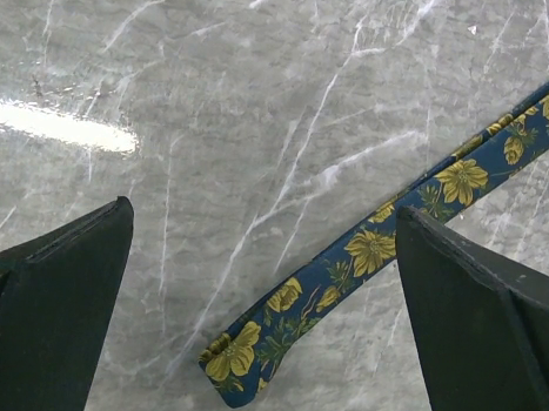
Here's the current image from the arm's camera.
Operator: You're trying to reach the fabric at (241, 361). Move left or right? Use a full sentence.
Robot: With the gripper as reference, the fabric at (241, 361) sits to the left.
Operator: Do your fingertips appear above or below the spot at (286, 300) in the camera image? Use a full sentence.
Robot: The fingertips appear above the spot at (286, 300) in the camera image.
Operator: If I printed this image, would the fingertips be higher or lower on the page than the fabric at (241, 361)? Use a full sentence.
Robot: The fingertips are higher in the image.
